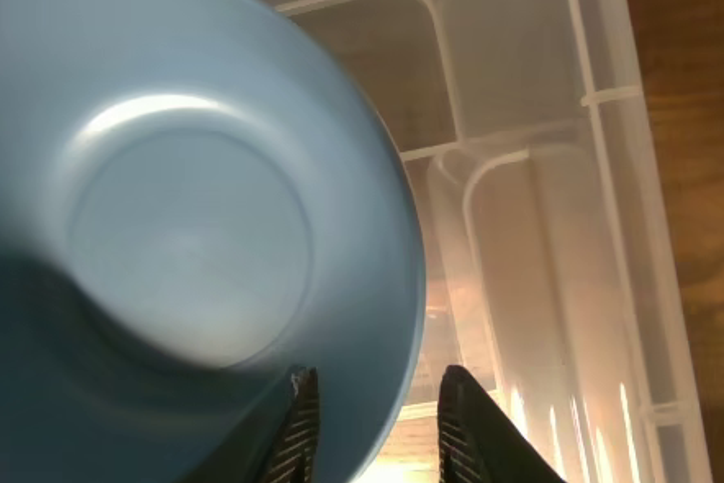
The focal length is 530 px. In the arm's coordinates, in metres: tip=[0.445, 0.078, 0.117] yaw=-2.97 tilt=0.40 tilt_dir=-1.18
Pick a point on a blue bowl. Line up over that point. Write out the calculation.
Blue bowl: pixel (138, 231)
Going straight down, the gripper lands at: (401, 287)
Offset right in the image ≈ -0.096 m
Offset up in the image ≈ 0.024 m
Image right, in the arm's axes = (cos(yaw), sin(yaw)) = (cos(-2.97), sin(-2.97)) = (-0.985, -0.171)
Image up, in the arm's axes = (-sin(yaw), cos(yaw)) = (0.171, -0.985)
Move = offset right * image right + offset up * image up = -0.096 * (-0.985, -0.171) + 0.024 * (0.171, -0.985) = (0.099, -0.007) m
Target = tip + move = (0.445, 0.078) + (0.099, -0.007) = (0.544, 0.071) m
Length of the move = sqrt(0.099^2 + (-0.007)^2) = 0.099 m
Lined up before moving (within 0.02 m)? 0.099 >= 0.02, so no
